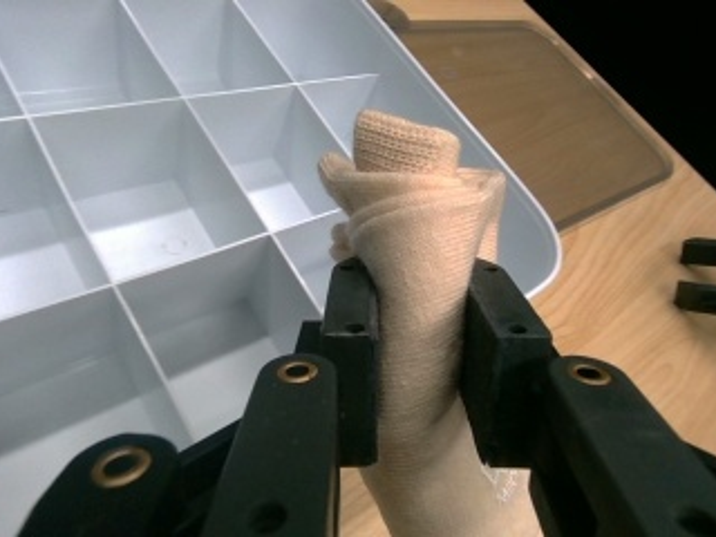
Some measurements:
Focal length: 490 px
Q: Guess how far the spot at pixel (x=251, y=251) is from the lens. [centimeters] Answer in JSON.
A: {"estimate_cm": 19.8}
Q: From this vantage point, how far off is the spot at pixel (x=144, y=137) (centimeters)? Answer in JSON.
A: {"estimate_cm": 22.3}
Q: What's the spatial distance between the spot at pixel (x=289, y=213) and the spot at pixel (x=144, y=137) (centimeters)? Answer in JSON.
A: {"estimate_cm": 8.4}
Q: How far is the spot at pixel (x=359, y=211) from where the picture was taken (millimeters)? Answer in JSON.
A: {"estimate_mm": 91}
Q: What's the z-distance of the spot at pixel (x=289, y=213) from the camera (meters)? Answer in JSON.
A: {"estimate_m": 0.275}
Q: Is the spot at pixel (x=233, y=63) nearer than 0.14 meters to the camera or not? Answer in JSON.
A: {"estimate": false}
